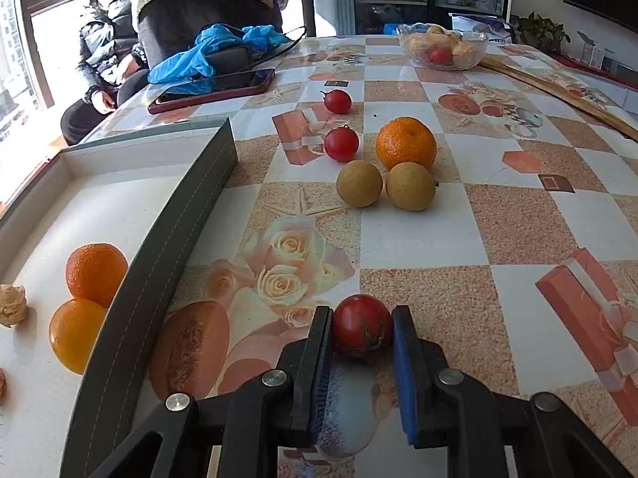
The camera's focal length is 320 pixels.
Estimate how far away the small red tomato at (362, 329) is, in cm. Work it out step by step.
Real size ≈ 2.1 cm
Edges: (362, 294), (362, 353)
Apparent size = 353 - 294 = 59 px
Depth = focal length × real size / apparent size = 320 × 2.1 / 59 = 11.4 cm
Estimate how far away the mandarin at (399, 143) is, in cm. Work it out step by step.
Real size ≈ 3.5 cm
Edges: (375, 144), (435, 142)
Apparent size = √((435 - 375)² + (144 - 142)²) = 60 px
Depth = focal length × real size / apparent size = 320 × 3.5 / 60 = 18.7 cm
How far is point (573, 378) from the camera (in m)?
0.103
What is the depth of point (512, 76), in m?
0.364
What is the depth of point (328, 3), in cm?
118.6
